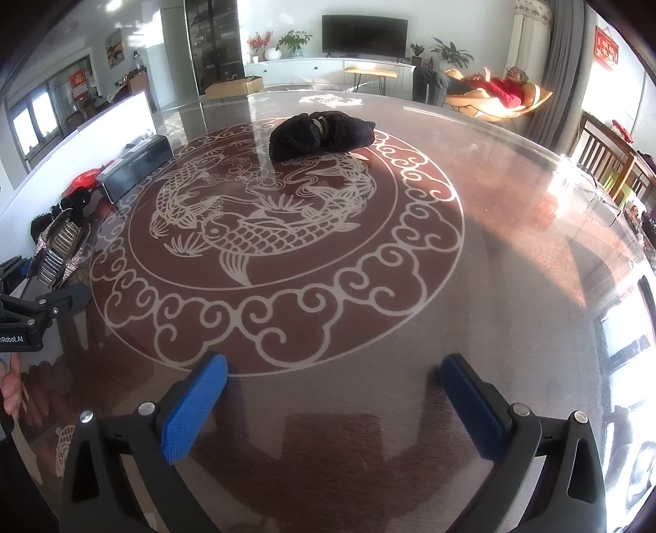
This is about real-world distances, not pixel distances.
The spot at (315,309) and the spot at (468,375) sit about 8.1 cm from each other.
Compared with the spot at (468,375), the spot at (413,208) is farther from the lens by 9.5 cm.
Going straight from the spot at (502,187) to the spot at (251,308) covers 26.2 cm.
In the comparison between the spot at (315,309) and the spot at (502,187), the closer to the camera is the spot at (315,309).
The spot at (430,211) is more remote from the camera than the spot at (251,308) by 4.7 cm.
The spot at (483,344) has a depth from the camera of 11.7 cm.
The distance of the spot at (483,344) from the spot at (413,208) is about 11.1 cm.
